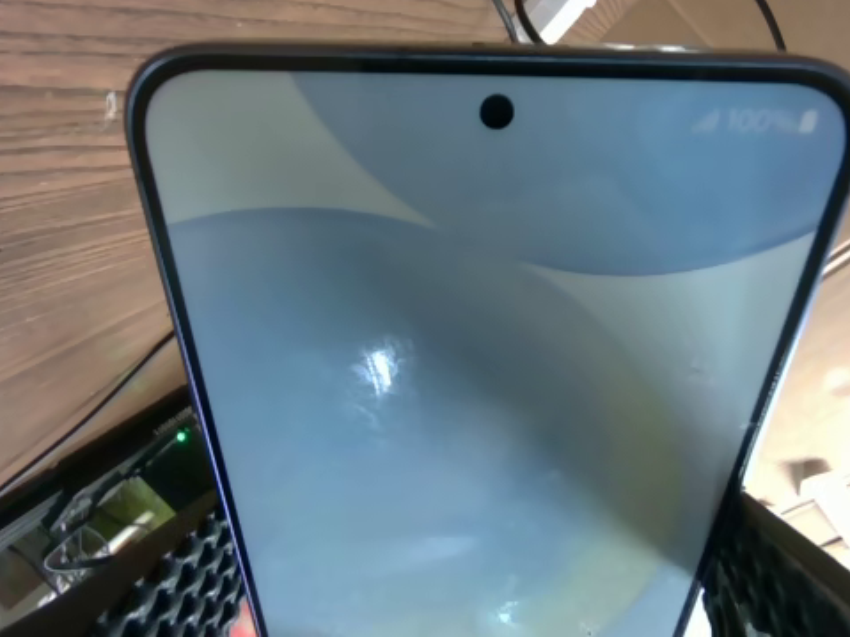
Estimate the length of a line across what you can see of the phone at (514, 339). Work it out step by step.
True size ≈ 7.5 cm
Endpoints: (178, 339), (797, 339)
Apparent size = 797 - 178 = 619 px
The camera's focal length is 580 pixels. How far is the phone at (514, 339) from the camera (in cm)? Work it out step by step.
Distance = focal length × true size / apparent size = 580 × 7.5 / 619 = 7.0 cm
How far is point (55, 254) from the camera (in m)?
0.211
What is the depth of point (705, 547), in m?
0.085
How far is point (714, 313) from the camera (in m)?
0.068
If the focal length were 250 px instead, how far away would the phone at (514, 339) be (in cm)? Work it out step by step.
Distance = focal length × true size / apparent size = 250 × 7.5 / 619 = 3.0 cm
